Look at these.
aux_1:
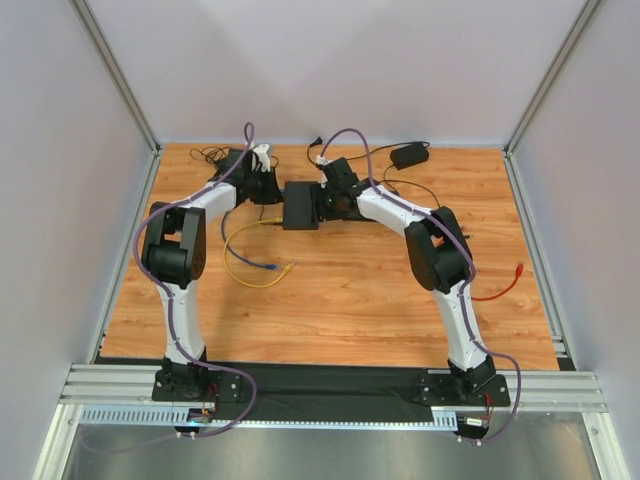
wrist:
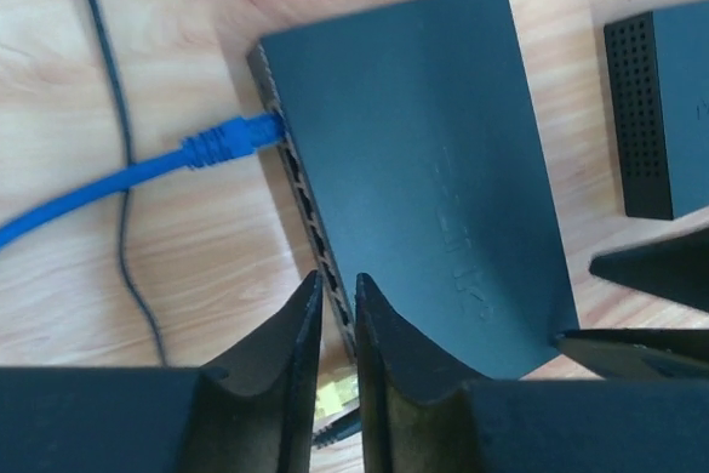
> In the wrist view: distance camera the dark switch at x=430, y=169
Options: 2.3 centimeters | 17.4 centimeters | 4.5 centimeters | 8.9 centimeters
17.4 centimeters
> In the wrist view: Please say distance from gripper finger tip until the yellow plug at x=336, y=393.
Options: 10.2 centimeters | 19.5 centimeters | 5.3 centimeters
5.3 centimeters
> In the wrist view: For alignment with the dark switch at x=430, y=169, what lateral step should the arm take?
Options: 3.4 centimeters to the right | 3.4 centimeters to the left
3.4 centimeters to the right
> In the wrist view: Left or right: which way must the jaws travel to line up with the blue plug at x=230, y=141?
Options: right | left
left
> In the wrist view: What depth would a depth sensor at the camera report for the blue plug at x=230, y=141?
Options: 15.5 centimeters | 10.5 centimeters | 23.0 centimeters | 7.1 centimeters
15.5 centimeters
